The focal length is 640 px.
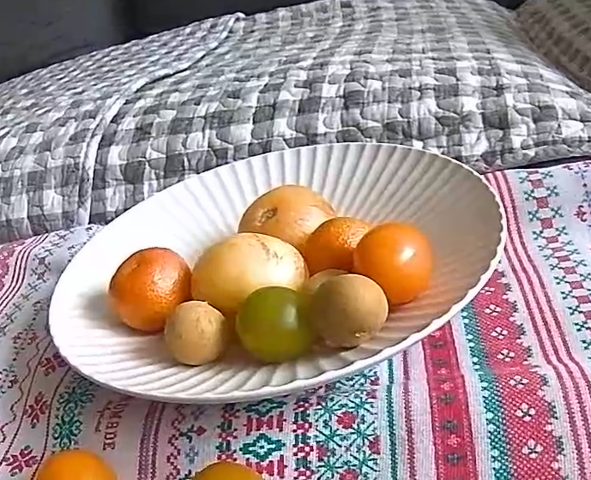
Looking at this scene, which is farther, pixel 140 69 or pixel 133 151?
pixel 140 69

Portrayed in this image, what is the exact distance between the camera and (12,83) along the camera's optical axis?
88.0cm

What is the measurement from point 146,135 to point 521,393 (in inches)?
12.85

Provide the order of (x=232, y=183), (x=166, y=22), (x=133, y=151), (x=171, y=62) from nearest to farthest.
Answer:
(x=232, y=183), (x=133, y=151), (x=171, y=62), (x=166, y=22)

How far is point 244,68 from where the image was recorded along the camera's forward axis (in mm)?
520

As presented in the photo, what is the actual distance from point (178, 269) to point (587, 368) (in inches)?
6.78

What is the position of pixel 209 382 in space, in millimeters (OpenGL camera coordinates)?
(-31, -51, -226)

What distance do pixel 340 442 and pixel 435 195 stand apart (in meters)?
0.144

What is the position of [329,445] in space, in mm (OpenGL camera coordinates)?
(12, -72, -217)

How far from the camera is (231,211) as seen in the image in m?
0.363

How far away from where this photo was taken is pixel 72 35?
92.2 cm

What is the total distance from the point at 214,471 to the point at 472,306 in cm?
13.9

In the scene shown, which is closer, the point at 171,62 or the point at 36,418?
the point at 36,418

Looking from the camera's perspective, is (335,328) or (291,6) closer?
(335,328)

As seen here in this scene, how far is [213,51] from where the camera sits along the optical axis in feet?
2.275

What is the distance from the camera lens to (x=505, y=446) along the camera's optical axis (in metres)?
0.198

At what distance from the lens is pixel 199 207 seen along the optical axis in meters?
0.363

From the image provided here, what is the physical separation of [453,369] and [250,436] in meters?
0.084

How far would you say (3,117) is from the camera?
1.932 ft

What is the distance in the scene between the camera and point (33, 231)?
0.441 metres

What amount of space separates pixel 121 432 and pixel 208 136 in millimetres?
238

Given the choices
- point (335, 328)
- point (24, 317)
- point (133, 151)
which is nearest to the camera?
point (335, 328)

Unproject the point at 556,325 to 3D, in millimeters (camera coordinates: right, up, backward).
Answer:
(110, -33, -251)
